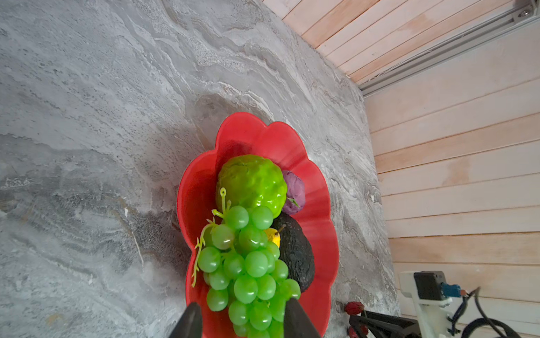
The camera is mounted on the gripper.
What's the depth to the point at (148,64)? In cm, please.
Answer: 23.5
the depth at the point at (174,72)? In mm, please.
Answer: 257
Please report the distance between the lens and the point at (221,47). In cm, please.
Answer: 32.6
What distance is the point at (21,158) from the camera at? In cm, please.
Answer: 14.5
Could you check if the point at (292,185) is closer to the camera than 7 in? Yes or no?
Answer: no
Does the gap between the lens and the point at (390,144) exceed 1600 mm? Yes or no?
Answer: no
